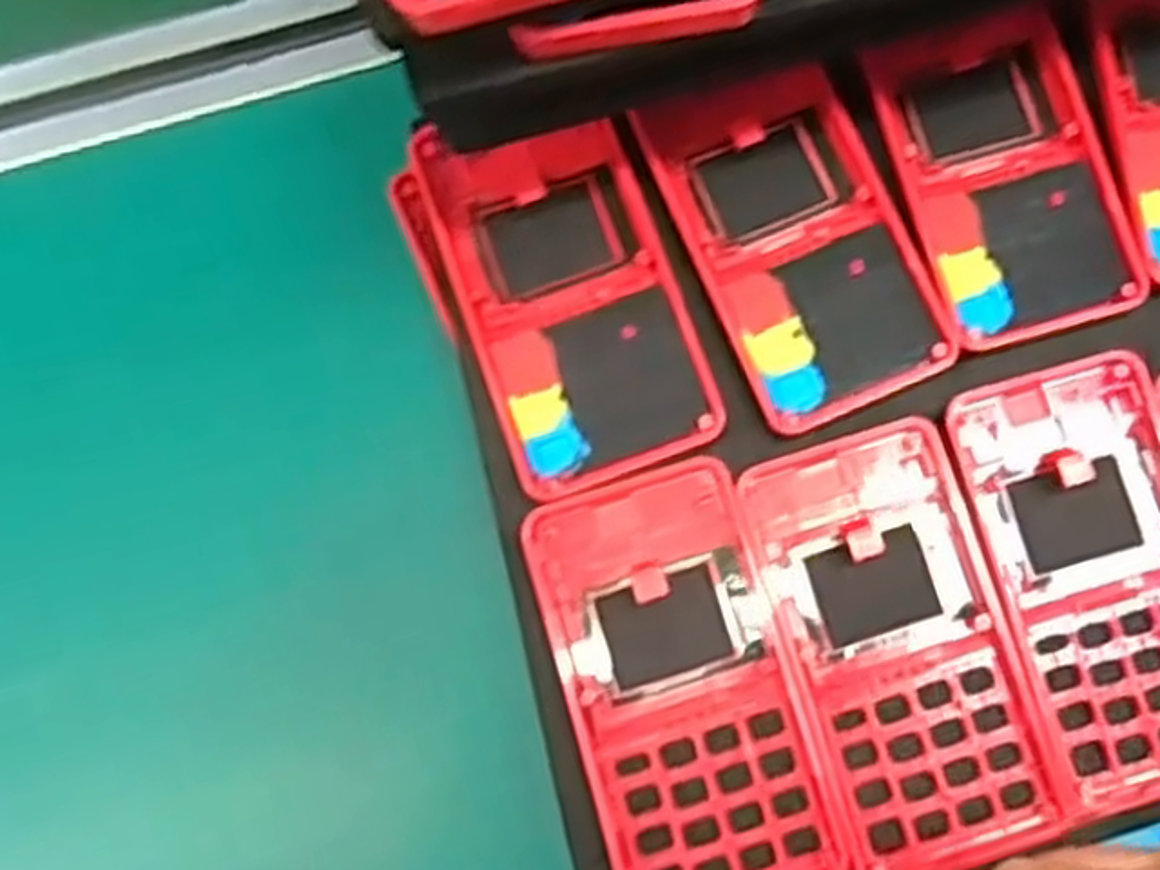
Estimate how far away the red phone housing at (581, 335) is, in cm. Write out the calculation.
Opposite edges: (427, 127), (575, 491)
Real span ≈ 11.8 cm
Span in pixels = √((575 - 427)² + (491 - 127)²) = 393 px
Focal length ≈ 1250 px
Depth = focal length · real span / span in pixels = 1250 · 11.8 / 393 = 37.5 cm
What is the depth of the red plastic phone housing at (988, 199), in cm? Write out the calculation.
Opposite edges: (946, 27), (1054, 334)
Real span ≈ 10.1 cm
Span in pixels = √((1054 - 946)² + (334 - 27)²) = 325 px
Depth = focal length · real span / span in pixels = 1250 · 10.1 / 325 = 38.8 cm
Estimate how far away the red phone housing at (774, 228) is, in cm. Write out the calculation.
Opposite edges: (722, 86), (872, 406)
Real span ≈ 10.8 cm
Span in pixels = √((872 - 722)² + (406 - 86)²) = 353 px
Depth = focal length · real span / span in pixels = 1250 · 10.8 / 353 = 38.2 cm
